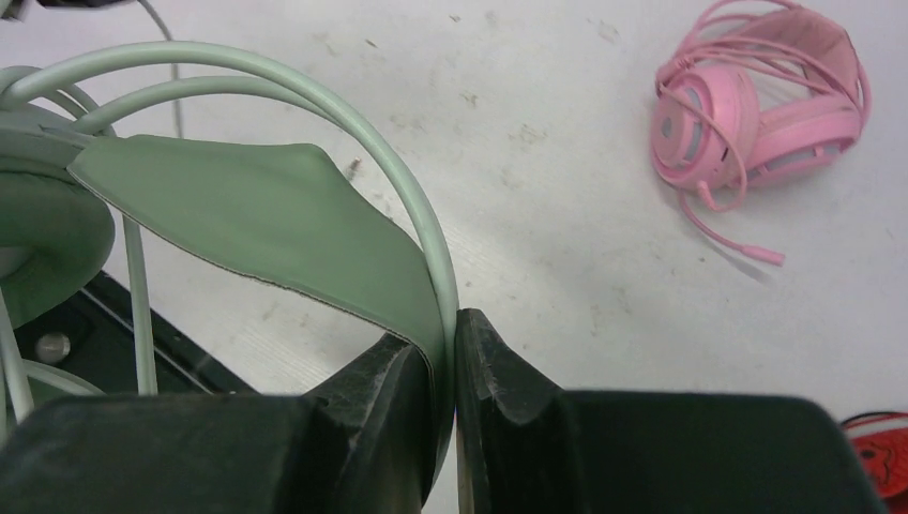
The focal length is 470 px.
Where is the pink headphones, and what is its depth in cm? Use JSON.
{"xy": [729, 145], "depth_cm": 34.9}
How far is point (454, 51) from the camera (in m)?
0.483
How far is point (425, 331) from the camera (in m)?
0.115
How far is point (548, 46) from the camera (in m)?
0.479
